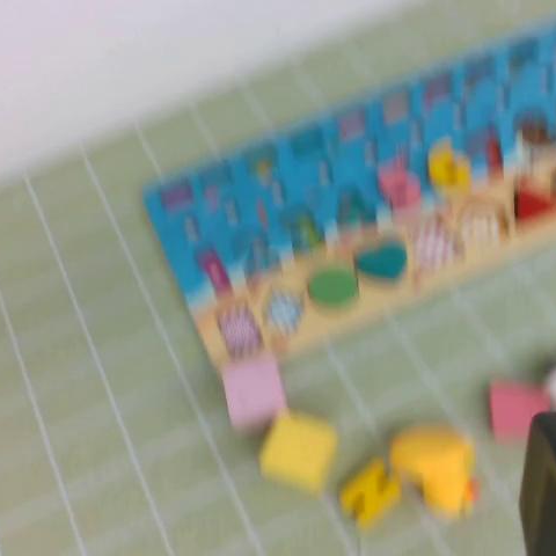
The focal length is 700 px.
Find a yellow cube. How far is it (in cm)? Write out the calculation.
Location: (300, 446)
Opposite edges: (286, 482), (311, 417)
Span in the image = sqrt((311 - 286)^2 + (482 - 417)^2) = 70 px
Physical span ≈ 4.1 cm
Depth = focal length * physical span / span in the image = 700 * 4.1 / 70 = 41.0 cm
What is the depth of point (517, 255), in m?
0.494
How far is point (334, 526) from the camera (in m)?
0.433
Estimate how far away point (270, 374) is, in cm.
44.4
